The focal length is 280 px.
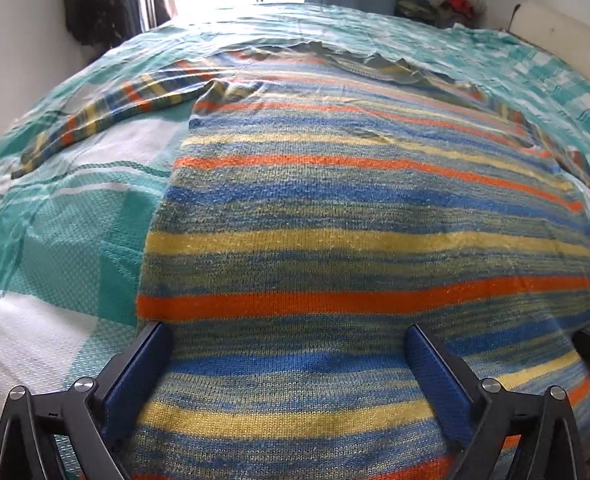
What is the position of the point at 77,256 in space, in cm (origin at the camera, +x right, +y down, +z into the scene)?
(-10.1, 0.7, 10.0)

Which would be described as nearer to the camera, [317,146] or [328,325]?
[328,325]

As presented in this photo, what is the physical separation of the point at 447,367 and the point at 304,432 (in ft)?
0.17

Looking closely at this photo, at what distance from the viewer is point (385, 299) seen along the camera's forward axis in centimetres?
10.4

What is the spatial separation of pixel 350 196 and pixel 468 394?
0.320 ft

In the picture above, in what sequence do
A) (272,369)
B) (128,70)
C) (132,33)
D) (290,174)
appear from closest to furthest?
(272,369), (290,174), (128,70), (132,33)

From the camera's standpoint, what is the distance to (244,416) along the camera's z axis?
0.07 metres

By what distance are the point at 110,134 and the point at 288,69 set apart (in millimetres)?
204

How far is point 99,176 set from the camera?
13.7 centimetres

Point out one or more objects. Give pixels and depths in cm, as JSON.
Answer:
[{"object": "coarse-knit striped sweater", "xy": [358, 228], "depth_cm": 11.8}]

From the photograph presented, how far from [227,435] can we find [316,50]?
425 mm

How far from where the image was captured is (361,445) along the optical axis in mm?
68

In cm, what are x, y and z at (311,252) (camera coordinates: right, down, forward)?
(0.7, 0.5, 11.0)

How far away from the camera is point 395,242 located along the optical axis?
11.4cm

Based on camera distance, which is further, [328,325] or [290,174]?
[290,174]

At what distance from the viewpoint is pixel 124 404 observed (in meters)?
0.06

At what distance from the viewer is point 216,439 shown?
68 mm

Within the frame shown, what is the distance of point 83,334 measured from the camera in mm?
80
